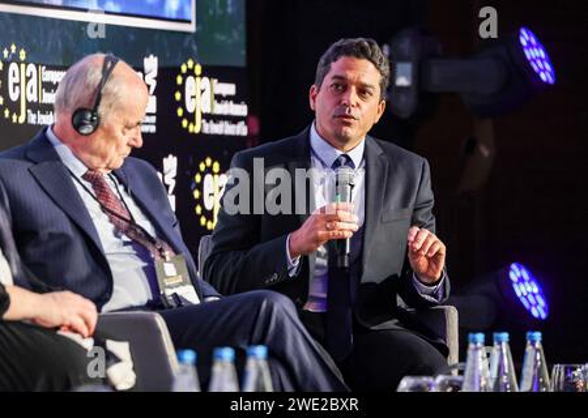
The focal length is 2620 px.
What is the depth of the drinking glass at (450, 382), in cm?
641.8
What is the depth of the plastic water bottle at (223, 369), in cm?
539.3
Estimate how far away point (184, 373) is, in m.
5.294
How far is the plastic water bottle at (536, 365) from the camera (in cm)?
679.8
